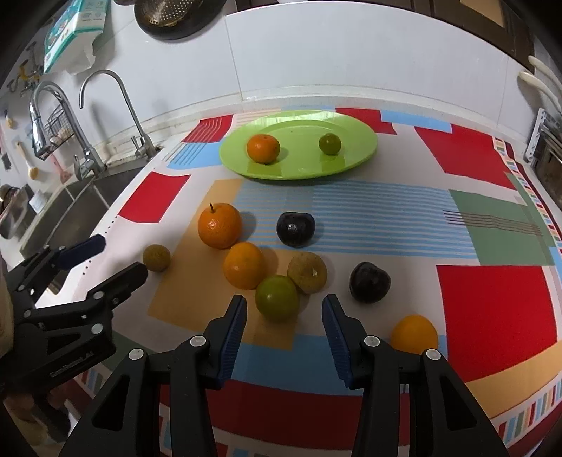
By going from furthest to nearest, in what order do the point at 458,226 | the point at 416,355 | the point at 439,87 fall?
1. the point at 439,87
2. the point at 458,226
3. the point at 416,355

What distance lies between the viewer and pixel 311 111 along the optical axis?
331 mm

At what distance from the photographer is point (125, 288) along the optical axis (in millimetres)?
113

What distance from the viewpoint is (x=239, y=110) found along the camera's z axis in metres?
0.381

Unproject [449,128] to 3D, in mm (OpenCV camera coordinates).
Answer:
(324, -223, 287)

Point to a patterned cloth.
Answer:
(491, 310)

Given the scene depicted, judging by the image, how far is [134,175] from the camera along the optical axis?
0.388 m

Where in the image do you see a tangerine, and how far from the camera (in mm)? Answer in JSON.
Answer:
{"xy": [263, 149], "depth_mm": 236}

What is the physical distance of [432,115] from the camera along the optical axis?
295 millimetres

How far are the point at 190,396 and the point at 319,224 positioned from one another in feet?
0.548

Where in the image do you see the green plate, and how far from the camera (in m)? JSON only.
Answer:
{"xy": [354, 154], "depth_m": 0.235}

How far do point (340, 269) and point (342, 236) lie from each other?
0.033 meters

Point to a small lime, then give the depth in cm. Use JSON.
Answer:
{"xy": [330, 143], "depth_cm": 24.0}

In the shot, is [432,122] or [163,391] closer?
[163,391]

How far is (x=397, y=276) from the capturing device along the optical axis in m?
0.149

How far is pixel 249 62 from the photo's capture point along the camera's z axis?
12.06 inches

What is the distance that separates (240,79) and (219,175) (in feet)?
0.813

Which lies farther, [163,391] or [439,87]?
[439,87]

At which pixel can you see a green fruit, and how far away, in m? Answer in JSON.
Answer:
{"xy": [276, 297], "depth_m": 0.129}

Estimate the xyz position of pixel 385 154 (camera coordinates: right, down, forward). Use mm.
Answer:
(138, -119, 255)

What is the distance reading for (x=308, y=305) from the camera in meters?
0.146

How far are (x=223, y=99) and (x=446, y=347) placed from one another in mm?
524
